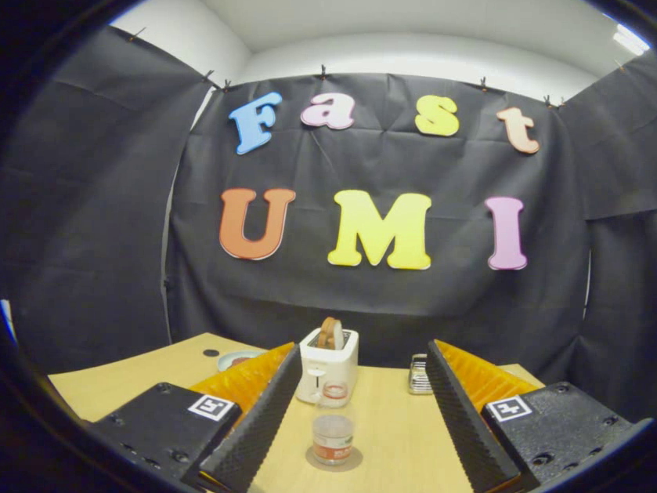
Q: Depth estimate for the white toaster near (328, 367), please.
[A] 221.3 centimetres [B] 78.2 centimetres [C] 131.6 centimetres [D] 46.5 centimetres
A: [D] 46.5 centimetres
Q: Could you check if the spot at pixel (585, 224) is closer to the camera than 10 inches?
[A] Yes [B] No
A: [B] No
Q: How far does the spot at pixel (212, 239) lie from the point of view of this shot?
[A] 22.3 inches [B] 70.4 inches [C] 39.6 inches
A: [C] 39.6 inches
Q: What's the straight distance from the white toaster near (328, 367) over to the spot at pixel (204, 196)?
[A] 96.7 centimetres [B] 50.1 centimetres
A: [A] 96.7 centimetres
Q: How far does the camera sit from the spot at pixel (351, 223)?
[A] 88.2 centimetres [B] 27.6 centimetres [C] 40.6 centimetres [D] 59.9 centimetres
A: [A] 88.2 centimetres
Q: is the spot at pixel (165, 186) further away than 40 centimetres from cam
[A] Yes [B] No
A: [A] Yes
